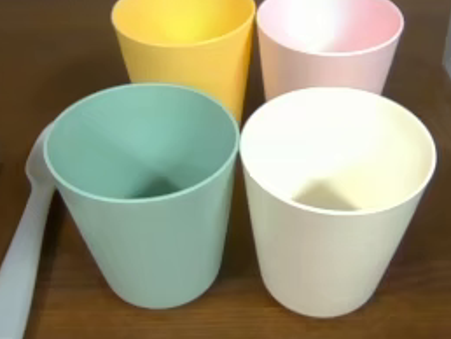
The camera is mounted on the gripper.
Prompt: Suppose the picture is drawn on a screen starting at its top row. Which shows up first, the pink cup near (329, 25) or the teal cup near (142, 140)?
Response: the pink cup

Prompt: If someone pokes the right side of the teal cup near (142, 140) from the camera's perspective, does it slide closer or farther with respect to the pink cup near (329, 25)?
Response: farther

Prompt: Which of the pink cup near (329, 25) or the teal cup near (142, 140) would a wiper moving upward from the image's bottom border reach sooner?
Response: the teal cup

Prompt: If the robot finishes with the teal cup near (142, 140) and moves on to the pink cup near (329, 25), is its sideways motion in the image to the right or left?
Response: right

